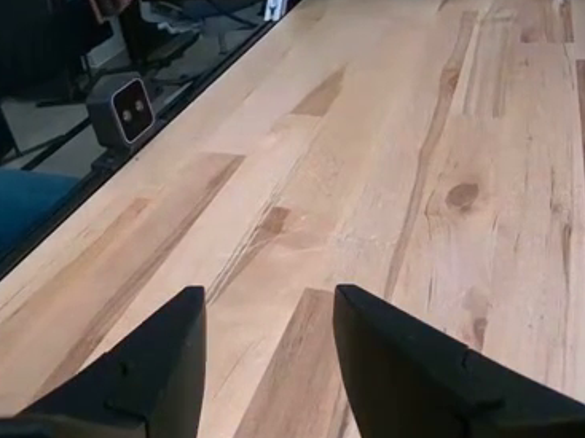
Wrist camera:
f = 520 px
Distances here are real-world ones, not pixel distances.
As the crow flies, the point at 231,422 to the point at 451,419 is 6.9 in.
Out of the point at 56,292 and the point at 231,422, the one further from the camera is the point at 56,292.
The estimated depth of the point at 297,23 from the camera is 26.6 in.
